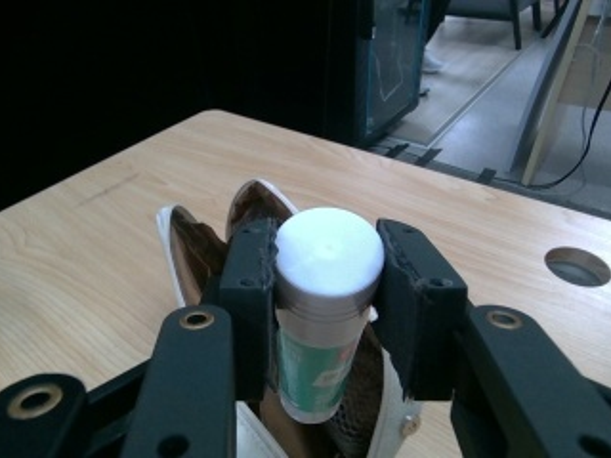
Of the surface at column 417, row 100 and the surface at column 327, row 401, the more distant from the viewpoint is the surface at column 417, row 100.
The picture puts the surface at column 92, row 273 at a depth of 0.38m.
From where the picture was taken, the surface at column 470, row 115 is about 2.13m away.
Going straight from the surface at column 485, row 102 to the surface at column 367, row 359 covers 2.36m.
